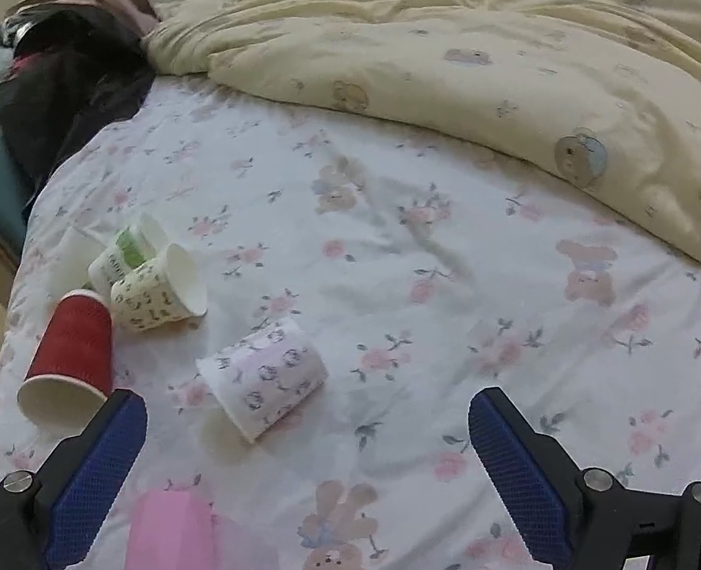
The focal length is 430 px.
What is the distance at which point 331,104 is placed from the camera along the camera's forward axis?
521 mm

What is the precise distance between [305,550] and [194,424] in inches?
5.40

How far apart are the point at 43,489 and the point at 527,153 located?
0.417m

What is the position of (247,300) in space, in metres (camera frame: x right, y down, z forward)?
(-0.094, 0.015, 0.381)

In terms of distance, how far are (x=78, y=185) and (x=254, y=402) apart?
0.552 meters

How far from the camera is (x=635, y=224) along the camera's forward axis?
1.032 feet

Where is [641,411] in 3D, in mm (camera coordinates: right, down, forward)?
(197, 84, 227)

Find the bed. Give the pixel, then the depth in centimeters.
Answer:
(462, 300), 32.7 centimeters

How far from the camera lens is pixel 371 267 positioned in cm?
37.7

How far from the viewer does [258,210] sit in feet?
1.513

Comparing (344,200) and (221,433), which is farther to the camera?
(344,200)

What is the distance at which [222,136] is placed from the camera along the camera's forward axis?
575mm

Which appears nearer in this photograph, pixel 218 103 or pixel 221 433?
pixel 221 433

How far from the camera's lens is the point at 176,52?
766mm

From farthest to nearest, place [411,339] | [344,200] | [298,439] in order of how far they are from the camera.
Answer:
[344,200] > [411,339] > [298,439]

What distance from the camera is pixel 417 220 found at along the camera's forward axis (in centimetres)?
38.9

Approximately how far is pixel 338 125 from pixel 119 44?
34.73 inches

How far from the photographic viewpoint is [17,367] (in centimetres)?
36.0
